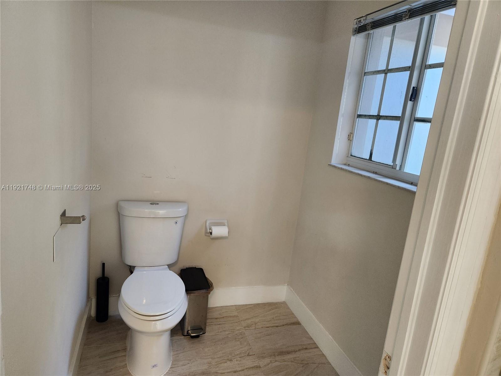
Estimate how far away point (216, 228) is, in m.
2.203
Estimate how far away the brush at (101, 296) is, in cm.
210.2
